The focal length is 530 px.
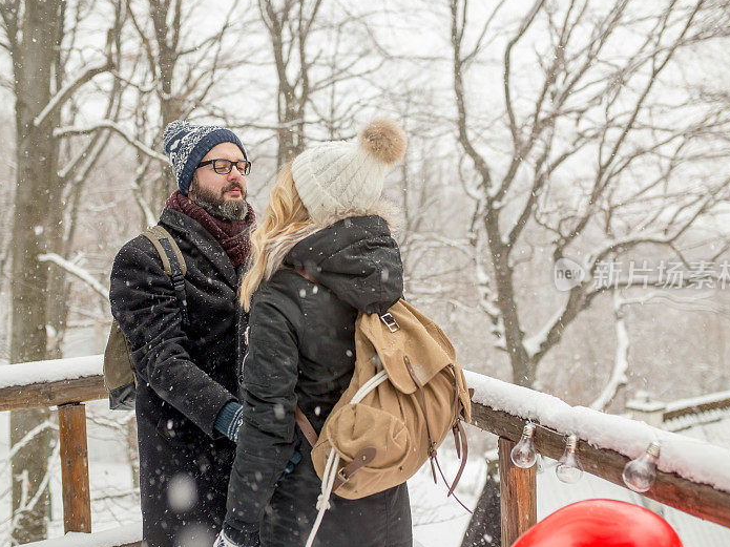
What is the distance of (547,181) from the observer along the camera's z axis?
29.6 ft

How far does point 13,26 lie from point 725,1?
9.61 m

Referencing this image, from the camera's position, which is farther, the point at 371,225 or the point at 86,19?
the point at 86,19

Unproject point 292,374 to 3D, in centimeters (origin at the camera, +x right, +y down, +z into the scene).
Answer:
(-17, 24, 125)

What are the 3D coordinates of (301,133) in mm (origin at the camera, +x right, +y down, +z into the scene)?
(-977, -2166, 8156)

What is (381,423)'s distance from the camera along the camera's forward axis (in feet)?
3.89

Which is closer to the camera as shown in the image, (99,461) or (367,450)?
(367,450)

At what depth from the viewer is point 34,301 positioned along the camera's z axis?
6.43 meters

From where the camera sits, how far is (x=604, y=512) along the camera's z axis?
929mm

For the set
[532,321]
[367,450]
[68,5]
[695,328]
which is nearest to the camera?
[367,450]

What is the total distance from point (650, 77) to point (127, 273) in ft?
27.7

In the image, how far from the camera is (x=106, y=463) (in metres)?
16.0

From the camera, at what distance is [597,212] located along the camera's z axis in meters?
8.79

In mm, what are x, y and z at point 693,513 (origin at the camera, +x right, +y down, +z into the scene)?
(734, 537, 1171)

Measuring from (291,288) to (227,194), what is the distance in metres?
0.87

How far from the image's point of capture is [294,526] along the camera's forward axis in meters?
1.35

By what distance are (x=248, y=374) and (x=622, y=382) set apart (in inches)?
377

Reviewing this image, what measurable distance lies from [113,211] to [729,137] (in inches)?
477

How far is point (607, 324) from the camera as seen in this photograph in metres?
16.5

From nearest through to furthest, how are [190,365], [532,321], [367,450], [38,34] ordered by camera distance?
[367,450] → [190,365] → [38,34] → [532,321]

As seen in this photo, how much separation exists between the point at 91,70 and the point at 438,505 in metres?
10.5

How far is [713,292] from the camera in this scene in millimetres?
9176

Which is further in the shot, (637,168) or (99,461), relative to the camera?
(99,461)
